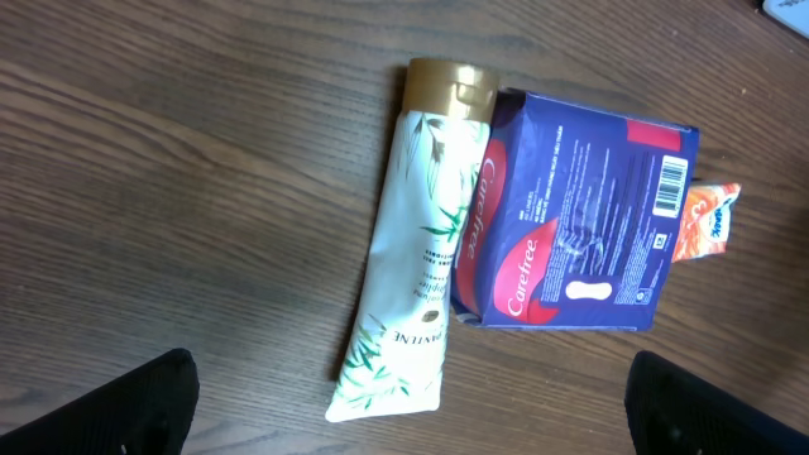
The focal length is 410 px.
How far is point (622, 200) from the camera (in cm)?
21.5
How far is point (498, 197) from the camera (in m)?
0.20
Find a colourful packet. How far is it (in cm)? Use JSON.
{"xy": [712, 197], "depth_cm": 26.6}
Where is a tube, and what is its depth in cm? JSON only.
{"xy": [388, 383], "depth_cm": 23.6}
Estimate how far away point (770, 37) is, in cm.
28.6
